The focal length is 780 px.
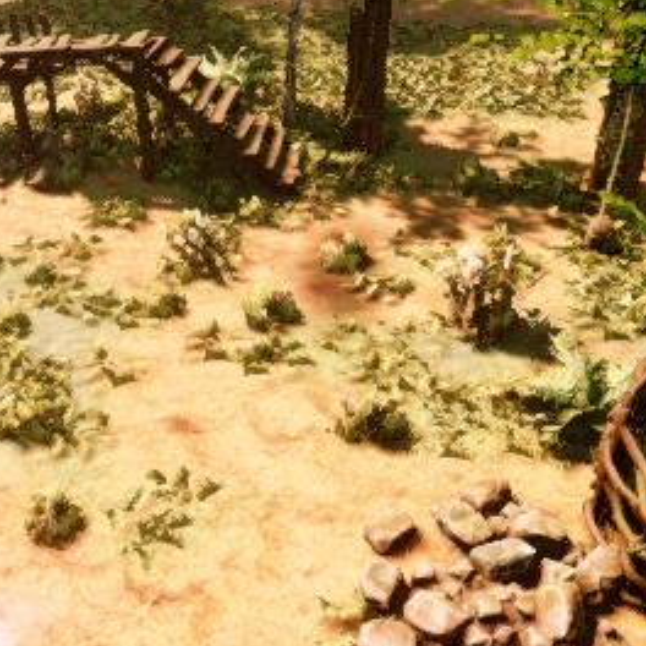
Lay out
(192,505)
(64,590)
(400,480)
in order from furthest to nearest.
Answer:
(400,480), (192,505), (64,590)

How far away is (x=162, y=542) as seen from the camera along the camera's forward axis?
21.1 feet

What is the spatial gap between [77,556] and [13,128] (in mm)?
9790

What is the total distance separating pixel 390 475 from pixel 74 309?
4368mm

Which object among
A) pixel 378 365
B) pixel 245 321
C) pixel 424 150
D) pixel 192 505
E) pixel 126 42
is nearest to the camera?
pixel 192 505

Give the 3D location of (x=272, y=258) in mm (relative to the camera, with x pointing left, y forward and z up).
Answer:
(756, 10838, 882)

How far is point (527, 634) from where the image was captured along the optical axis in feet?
19.0

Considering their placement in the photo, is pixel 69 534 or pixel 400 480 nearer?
pixel 69 534

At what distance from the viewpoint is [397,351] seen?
8.92 meters

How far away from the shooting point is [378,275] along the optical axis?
1052 centimetres

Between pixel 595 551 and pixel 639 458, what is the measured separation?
82 cm

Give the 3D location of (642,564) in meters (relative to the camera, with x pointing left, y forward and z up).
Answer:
(-2.17, 6.13, -1.71)

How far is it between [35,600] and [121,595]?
682 millimetres

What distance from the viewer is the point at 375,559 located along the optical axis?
6456 millimetres

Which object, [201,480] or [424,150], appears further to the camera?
[424,150]

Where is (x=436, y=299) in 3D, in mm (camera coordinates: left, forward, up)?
(-1277, 10038, 274)

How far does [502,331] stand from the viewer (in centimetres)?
904

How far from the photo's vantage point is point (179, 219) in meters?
11.2

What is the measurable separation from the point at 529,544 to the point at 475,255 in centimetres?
344

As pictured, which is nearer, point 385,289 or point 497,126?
point 385,289

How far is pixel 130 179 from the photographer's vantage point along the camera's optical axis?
39.9 ft

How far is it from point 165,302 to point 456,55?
11.2 metres

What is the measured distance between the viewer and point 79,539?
6362mm
